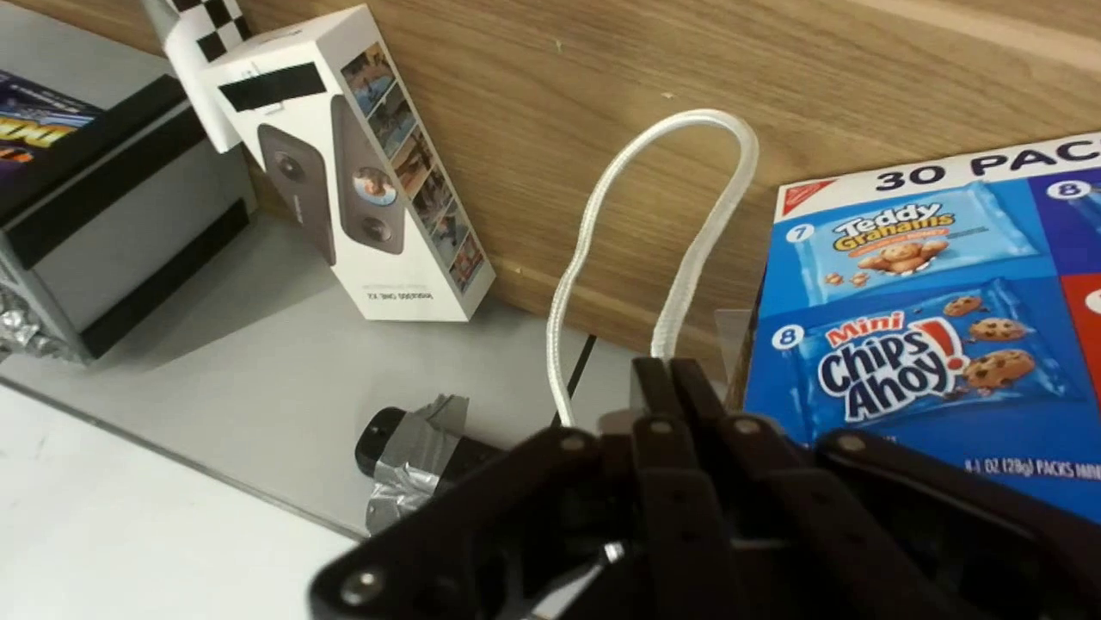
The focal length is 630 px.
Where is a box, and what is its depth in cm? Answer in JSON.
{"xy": [311, 96], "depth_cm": 39.7}
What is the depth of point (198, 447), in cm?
46.8
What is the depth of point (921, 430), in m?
0.225
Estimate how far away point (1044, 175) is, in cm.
30.7
